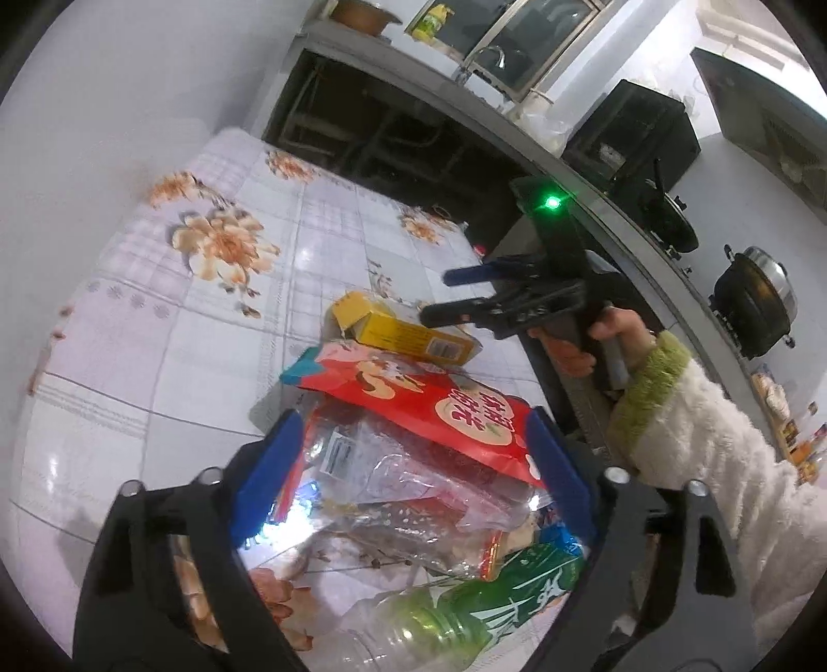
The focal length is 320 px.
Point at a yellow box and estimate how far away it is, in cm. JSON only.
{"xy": [380, 323], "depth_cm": 26.3}
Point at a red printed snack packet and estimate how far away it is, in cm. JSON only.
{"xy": [443, 407], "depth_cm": 19.6}
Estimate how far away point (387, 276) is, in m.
0.420
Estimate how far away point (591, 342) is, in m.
0.248
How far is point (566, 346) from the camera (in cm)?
25.6
